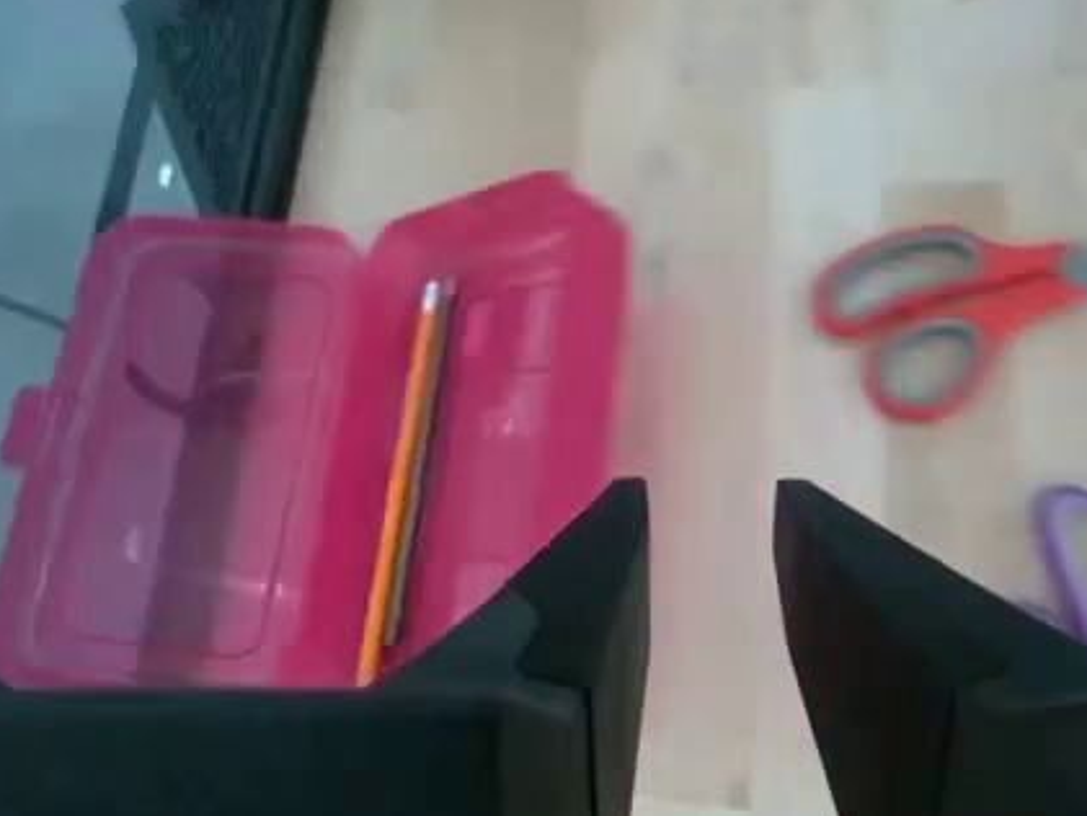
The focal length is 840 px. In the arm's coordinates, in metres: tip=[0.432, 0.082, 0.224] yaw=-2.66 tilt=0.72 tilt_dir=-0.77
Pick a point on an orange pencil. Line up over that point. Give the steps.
Orange pencil: pixel (406, 476)
Going straight down, the gripper lands at: (826, 608)
Offset right in the picture ≈ -0.174 m
Offset up in the picture ≈ 0.057 m
Picture right, in the arm's axes = (cos(yaw), sin(yaw)) = (cos(-2.66), sin(-2.66)) = (-0.886, -0.463)
Picture up, in the arm's axes = (-sin(yaw), cos(yaw)) = (0.463, -0.886)
Move = offset right * picture right + offset up * picture up = -0.174 * (-0.886, -0.463) + 0.057 * (0.463, -0.886) = (0.181, 0.030) m
New position = tip + move = (0.432, 0.082) + (0.181, 0.030) = (0.613, 0.112) m
Distance to move = sqrt(0.181^2 + 0.030^2) = 0.183 m
Lined up before moving (within 0.02 m)? 0.183 >= 0.02, so no
